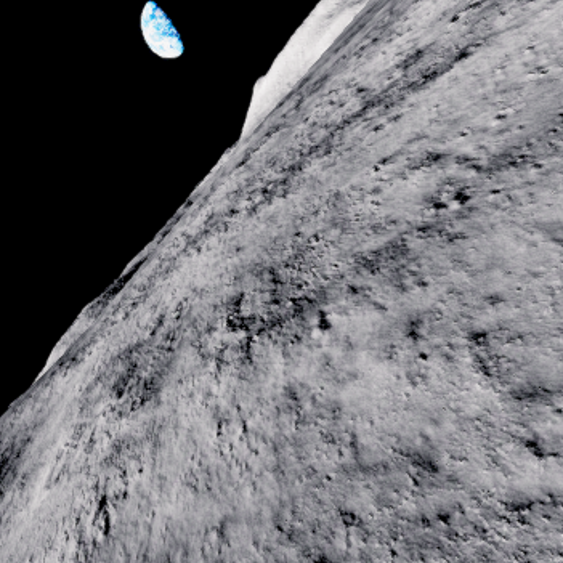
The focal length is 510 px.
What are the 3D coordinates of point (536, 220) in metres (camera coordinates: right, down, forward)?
(6.15, -1.42, 12.23)

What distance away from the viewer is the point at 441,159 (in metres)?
18.4

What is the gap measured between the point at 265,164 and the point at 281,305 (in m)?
30.4

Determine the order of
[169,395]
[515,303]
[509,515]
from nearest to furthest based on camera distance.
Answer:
[509,515]
[515,303]
[169,395]

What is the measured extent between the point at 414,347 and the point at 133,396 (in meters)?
19.9

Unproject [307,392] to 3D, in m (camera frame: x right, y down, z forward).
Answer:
(0.77, 3.26, 14.58)

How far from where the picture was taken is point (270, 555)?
11.0 m

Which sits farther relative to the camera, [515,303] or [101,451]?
[101,451]

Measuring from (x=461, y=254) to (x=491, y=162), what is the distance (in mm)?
3790

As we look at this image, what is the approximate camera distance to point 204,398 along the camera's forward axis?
1994 cm

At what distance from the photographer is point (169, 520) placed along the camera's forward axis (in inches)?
604

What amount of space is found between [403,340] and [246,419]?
6118 mm

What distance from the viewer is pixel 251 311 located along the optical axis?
2272 centimetres

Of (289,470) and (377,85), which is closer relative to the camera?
(289,470)

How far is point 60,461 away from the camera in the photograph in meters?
33.1

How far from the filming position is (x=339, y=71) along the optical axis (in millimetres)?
53329

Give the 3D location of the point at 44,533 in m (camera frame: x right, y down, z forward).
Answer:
(-11.30, 12.10, 23.97)

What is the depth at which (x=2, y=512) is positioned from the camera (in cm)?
3805

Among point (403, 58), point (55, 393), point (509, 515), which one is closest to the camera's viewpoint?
point (509, 515)

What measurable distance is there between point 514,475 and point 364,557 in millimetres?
3221

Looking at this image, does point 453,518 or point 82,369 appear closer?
point 453,518

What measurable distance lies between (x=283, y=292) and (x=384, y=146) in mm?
8450

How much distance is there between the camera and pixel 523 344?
989 cm
